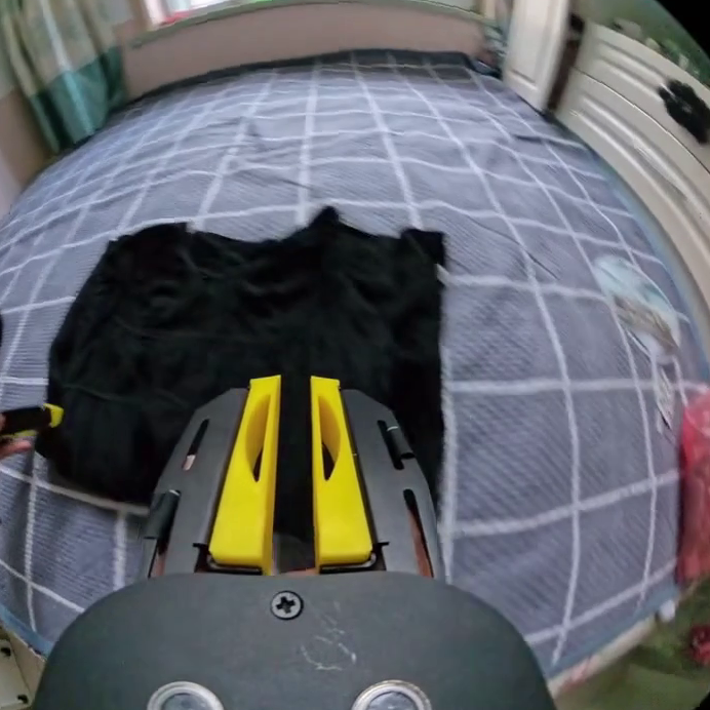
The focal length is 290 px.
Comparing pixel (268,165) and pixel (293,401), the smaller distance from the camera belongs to pixel (293,401).
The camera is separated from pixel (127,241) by 29 cm.
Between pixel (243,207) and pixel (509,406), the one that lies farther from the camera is pixel (243,207).
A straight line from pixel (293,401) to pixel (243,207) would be 32 cm long.
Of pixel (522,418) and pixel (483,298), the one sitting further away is pixel (483,298).
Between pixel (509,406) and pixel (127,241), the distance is 50 cm.
